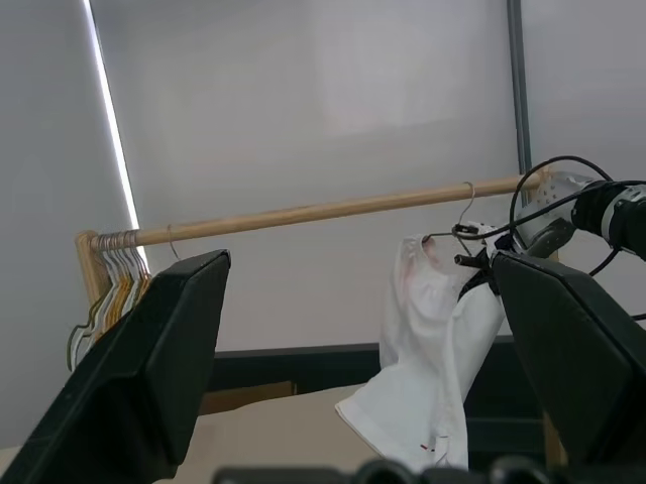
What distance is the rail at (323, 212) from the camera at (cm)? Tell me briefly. 70.1 centimetres, roughly.
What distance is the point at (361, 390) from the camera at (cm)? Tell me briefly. 64.9 centimetres, roughly.
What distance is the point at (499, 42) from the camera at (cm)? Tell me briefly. 104.4 centimetres, roughly.
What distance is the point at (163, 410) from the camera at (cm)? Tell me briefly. 6.5 centimetres, roughly.
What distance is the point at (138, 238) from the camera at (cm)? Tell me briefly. 67.2 centimetres, roughly.
